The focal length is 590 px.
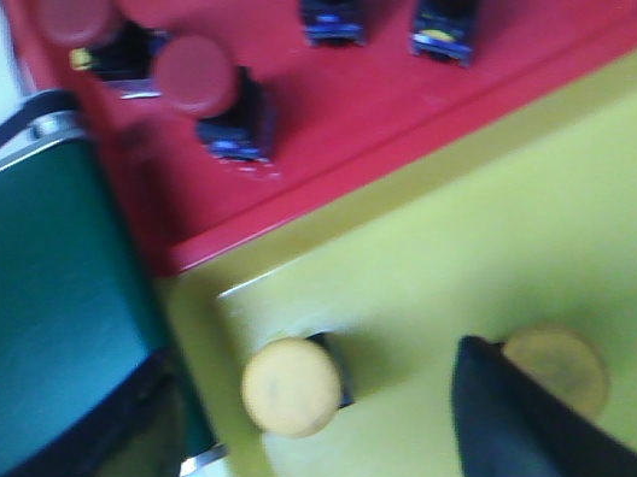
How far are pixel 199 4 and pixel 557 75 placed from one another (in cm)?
20.1

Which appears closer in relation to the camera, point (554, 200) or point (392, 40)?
point (554, 200)

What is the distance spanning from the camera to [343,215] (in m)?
0.30

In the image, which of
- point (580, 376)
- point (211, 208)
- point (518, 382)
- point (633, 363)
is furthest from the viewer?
point (211, 208)

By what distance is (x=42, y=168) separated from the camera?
26.3cm

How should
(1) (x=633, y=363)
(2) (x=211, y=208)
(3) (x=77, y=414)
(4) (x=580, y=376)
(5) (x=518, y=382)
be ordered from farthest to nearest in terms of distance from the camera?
(2) (x=211, y=208) → (1) (x=633, y=363) → (3) (x=77, y=414) → (4) (x=580, y=376) → (5) (x=518, y=382)

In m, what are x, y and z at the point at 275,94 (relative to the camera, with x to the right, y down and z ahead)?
(-0.024, -0.080, 0.327)

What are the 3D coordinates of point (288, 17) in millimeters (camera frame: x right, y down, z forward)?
(-17, -125, 334)

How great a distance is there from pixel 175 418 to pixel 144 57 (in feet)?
0.77

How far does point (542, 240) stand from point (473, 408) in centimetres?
20.8

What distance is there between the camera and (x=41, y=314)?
25.3 centimetres

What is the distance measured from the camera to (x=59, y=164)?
0.26 meters

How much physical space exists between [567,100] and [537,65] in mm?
31

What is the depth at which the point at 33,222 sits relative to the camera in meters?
0.26

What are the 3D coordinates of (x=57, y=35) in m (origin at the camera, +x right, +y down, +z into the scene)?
(-0.118, -0.092, 0.266)

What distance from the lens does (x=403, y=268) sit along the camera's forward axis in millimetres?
304

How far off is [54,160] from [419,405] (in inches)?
8.04

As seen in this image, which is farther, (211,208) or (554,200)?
(211,208)

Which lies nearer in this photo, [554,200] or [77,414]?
[77,414]

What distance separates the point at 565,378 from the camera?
21.4cm

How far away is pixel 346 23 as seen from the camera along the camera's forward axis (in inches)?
11.86

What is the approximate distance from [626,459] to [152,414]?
0.230ft

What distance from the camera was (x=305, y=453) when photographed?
29.6cm
